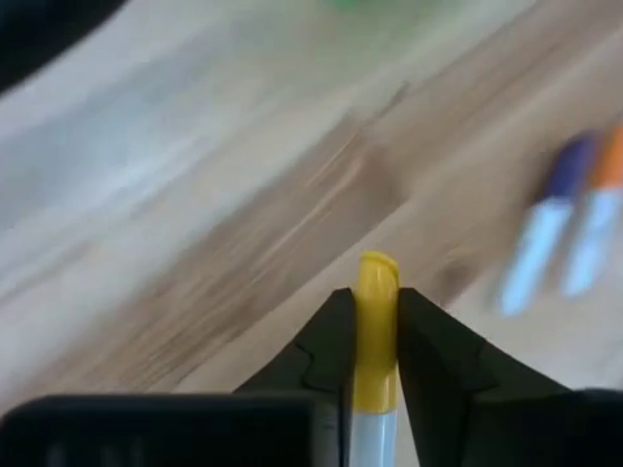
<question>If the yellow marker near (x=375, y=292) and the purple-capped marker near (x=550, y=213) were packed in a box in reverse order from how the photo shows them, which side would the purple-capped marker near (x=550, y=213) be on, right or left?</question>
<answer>Left.</answer>
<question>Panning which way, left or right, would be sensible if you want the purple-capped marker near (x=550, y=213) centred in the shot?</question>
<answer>Right.</answer>
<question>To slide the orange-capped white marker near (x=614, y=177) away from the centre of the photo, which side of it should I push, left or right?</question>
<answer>Left.</answer>
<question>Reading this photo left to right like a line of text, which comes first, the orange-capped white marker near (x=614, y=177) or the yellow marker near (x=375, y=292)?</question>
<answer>The yellow marker.</answer>
